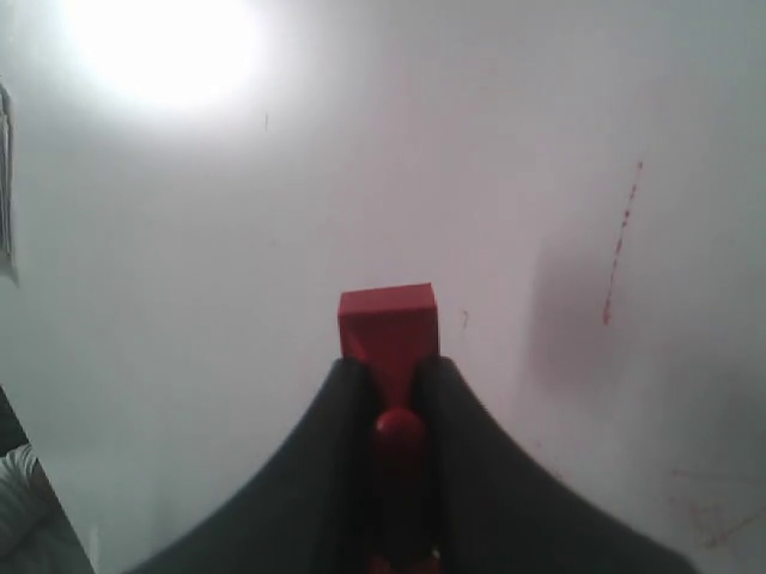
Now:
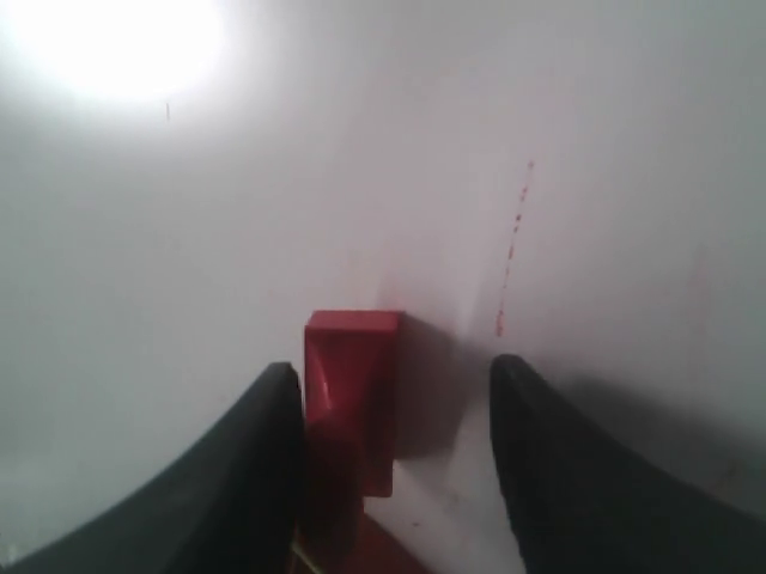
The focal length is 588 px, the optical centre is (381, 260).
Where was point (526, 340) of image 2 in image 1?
[634, 328]
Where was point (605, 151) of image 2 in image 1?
[716, 150]
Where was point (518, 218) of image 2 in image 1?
[627, 214]
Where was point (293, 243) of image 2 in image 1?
[393, 241]
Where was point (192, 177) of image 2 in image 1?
[289, 182]
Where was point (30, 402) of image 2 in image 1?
[117, 395]
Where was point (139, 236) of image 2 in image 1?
[234, 237]
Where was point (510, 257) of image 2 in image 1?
[618, 251]
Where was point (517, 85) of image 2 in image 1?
[626, 90]
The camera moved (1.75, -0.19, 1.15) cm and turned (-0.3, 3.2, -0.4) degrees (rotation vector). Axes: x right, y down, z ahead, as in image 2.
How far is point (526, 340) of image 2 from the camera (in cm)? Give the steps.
In image 1: (634, 328)
Lens distortion: small
Corrected for the turn = (634, 328) rotated by (0.3, -3.2, 0.4) degrees = (595, 325)
Shift in x = 595 − 526 = 69 px
Pixels from centre = 595 − 381 = 214 px
Depth = (focal length × move right − pixels from centre × move ahead) / shift = (588 × 1.75 − 214 × 1.15) / 69 = (1029 − 246.1) / 69 = 782.9 / 69 = 11.3 cm
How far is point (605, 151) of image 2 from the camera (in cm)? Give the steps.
In image 1: (716, 150)
Lens distortion: small
Corrected for the turn = (716, 150) rotated by (0.3, -3.2, 0.4) degrees = (675, 152)
Shift in x = 675 − 605 = 70 px
Pixels from centre = 675 − 381 = 294 px
Depth = (focal length × move right − pixels from centre × move ahead) / shift = (588 × 1.75 − 294 × 1.15) / 70 = (1029 − 338.1) / 70 = 690.9 / 70 = 9.9 cm
